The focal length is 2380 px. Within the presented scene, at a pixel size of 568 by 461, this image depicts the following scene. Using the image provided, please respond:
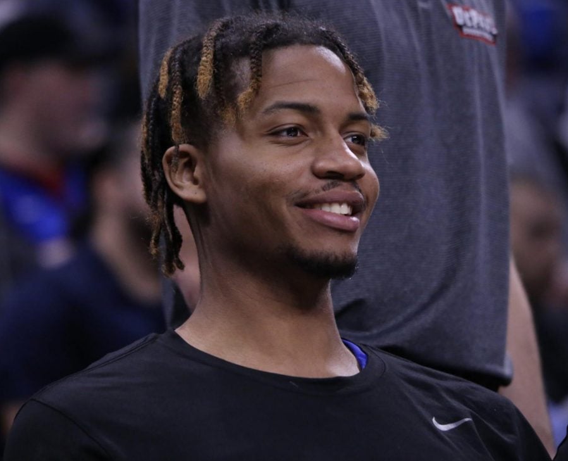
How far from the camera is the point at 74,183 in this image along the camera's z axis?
11.0m

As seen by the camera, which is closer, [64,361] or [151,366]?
[151,366]

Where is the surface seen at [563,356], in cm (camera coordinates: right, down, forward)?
(120, 54, 1025)

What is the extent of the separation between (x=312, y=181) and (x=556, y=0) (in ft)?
40.2

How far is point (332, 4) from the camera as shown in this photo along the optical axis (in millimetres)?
4820

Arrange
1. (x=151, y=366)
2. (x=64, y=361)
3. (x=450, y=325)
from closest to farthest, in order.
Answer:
1. (x=151, y=366)
2. (x=450, y=325)
3. (x=64, y=361)

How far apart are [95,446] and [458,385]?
3.49 feet

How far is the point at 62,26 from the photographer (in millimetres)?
10523

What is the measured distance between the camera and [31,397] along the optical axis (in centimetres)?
398

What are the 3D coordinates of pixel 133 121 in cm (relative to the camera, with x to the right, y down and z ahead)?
(-62, -45, 985)

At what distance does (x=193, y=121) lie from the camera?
178 inches

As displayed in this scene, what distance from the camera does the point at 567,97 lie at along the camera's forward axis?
50.0ft

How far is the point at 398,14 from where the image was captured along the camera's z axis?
4.90m

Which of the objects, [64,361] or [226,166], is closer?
[226,166]

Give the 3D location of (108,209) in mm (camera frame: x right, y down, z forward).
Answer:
(-656, -77, 8898)

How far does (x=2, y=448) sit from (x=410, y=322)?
10.8ft

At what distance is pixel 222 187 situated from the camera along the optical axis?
14.4 feet

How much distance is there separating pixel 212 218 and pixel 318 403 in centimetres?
54

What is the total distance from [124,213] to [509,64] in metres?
3.92

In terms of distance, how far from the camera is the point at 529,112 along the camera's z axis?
1419cm

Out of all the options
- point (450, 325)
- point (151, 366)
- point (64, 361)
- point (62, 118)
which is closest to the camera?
point (151, 366)

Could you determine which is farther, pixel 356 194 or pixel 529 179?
pixel 529 179

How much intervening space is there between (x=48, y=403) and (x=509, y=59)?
835 centimetres
